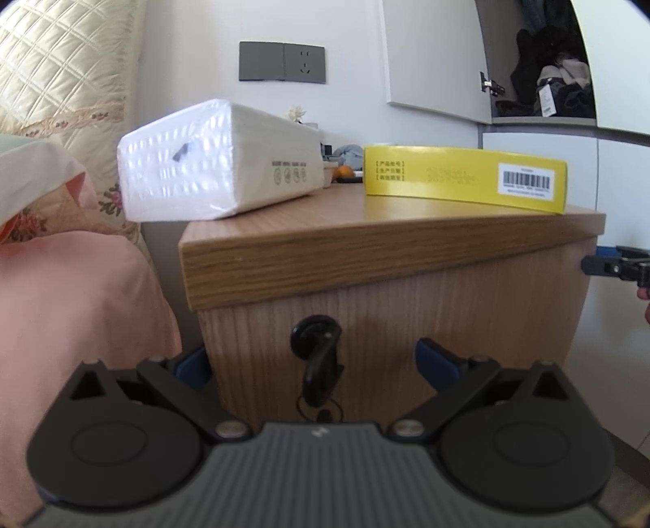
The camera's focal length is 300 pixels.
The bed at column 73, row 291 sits 15 cm from the camera.
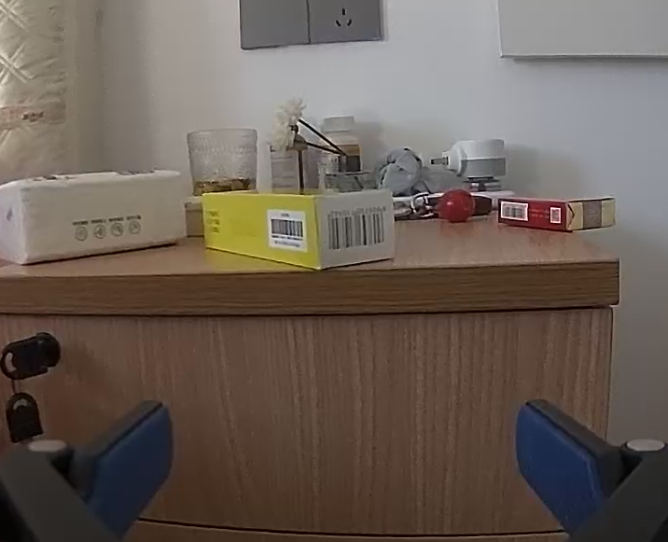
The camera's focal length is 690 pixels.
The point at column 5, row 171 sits 73 cm from the camera.
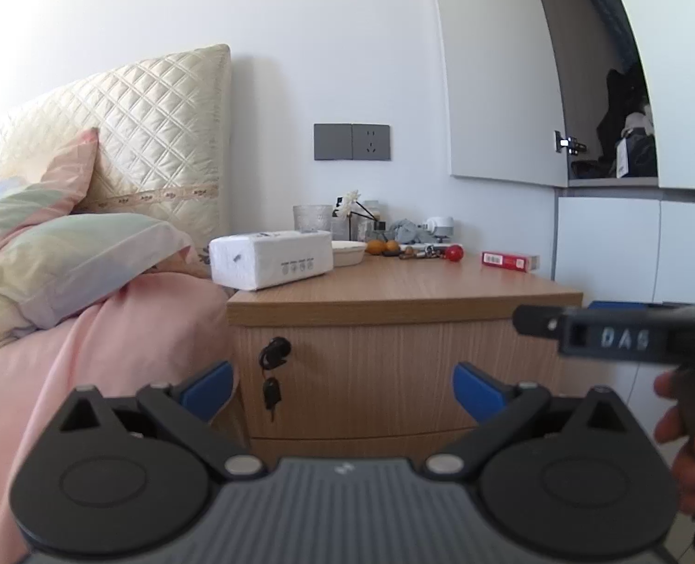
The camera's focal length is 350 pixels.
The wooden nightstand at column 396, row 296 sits 34 cm from the camera.
